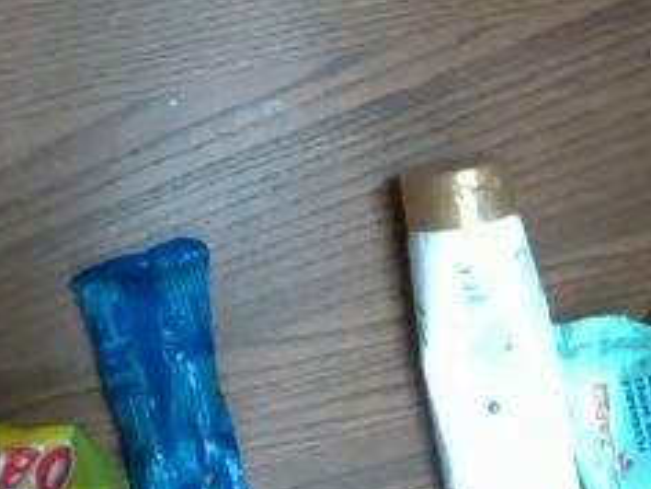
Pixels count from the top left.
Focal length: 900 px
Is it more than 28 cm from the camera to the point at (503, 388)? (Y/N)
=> Y
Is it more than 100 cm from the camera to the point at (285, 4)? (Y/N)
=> N
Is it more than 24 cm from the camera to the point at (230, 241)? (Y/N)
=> Y
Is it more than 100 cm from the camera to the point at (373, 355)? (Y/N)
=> N
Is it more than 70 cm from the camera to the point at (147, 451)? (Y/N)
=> N
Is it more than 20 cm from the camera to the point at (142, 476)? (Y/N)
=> Y
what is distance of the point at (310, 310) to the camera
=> about 42.9 cm
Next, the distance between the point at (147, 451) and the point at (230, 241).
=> about 10.3 cm
